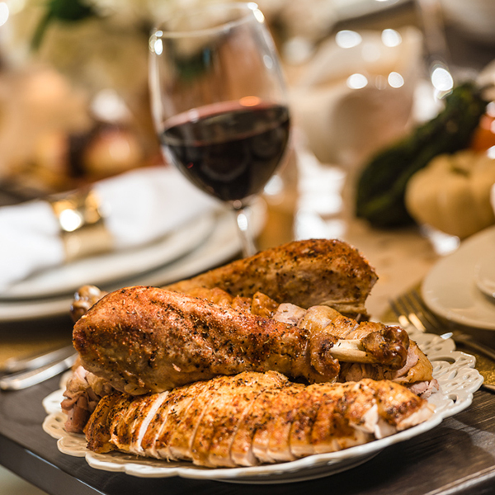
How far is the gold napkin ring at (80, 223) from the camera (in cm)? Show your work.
Opposite edges: (73, 190), (91, 255)
Physical span ≈ 6.5 cm
Apparent span = √((91 − 73)² + (255 − 190)²) = 67 px
Focal length ≈ 1420 px
Depth = focal length × physical span / apparent span = 1420 × 6.5 / 67 = 137.8 cm
